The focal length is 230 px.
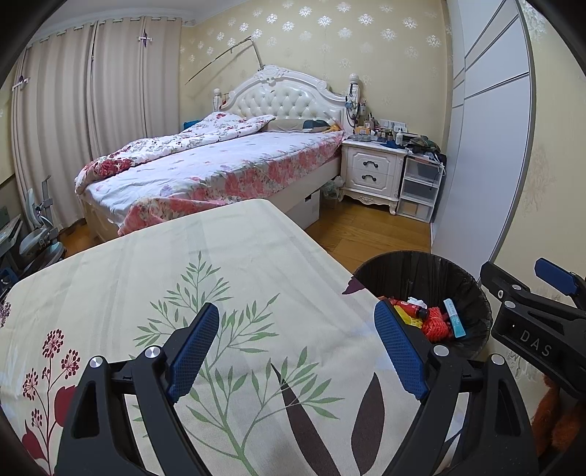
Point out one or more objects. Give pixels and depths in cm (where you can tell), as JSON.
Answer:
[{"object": "tablecloth", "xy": [182, 278], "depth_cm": 27.1}, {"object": "wardrobe", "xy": [483, 146]}, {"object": "bed", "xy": [219, 164], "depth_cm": 82.3}, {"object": "chair", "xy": [37, 234]}, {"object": "white nightstand", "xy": [373, 170], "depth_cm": 166.3}]

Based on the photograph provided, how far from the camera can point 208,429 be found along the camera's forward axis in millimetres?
123

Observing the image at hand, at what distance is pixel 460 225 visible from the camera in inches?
30.88

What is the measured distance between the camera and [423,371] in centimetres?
6.0

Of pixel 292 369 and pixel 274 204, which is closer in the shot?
pixel 292 369

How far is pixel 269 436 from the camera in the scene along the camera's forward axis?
123mm

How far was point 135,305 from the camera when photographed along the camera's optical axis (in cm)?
22.5

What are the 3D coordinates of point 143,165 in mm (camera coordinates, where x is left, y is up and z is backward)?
(891, 471, -1024)

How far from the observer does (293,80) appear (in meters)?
1.859

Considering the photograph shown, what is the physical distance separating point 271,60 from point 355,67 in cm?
95.6

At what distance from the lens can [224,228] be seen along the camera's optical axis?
0.374 m

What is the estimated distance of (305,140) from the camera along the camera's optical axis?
1.377 meters

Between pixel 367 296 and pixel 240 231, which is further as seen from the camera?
pixel 240 231

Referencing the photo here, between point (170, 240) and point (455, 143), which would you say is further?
point (455, 143)

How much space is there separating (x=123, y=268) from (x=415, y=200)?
74.81 inches

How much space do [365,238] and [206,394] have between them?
144.3 centimetres

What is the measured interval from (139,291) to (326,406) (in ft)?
0.866

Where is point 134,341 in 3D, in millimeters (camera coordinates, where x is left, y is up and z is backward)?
(176, -103, -183)
